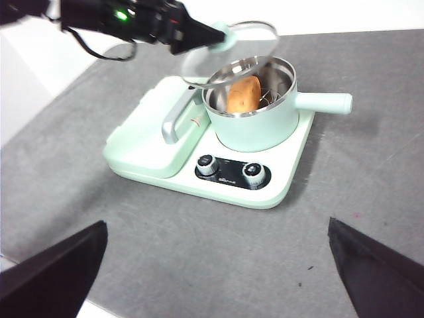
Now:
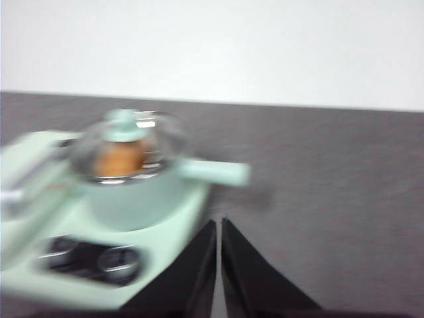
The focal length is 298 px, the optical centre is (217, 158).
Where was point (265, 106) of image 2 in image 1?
[374, 31]
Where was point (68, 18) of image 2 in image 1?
out of view
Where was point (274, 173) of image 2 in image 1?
[380, 101]
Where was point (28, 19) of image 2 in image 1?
out of view
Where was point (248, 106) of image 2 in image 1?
[354, 33]
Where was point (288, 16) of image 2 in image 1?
out of view
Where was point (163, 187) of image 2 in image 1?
[279, 118]
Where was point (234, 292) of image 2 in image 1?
on the gripper
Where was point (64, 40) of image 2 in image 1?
out of view
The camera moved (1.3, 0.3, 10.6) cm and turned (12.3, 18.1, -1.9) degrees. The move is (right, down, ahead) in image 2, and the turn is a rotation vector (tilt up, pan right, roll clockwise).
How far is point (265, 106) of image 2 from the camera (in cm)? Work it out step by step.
In image 1: (374, 31)
Lens distortion: small
Corrected for the turn = (374, 31) rotated by (-12.3, -18.1, 1.9) degrees = (265, 113)
Parallax in y = 113 - 106 = 7 px, too small to triangulate
Estimated depth ≈ 77.1 cm
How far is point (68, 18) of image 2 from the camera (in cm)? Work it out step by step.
In image 1: out of view, so can't triangulate
Estimated depth ≈ 75.2 cm
